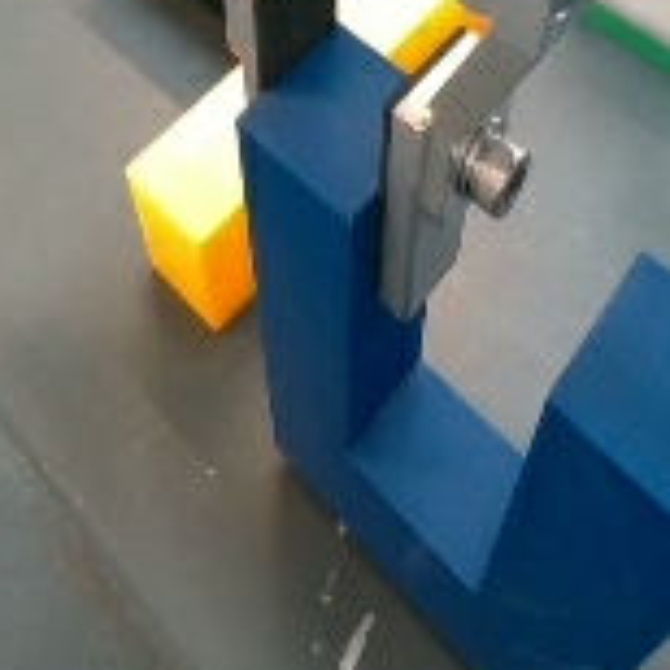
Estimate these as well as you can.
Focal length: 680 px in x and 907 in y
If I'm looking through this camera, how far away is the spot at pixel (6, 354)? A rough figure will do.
24 centimeters
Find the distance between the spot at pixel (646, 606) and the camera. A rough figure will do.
11 centimeters
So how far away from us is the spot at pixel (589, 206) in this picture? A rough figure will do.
26 centimeters
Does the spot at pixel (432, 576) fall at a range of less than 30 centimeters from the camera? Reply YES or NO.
YES
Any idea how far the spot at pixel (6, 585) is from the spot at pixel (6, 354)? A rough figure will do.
9 centimeters
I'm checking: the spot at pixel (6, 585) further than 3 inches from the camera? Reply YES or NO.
YES
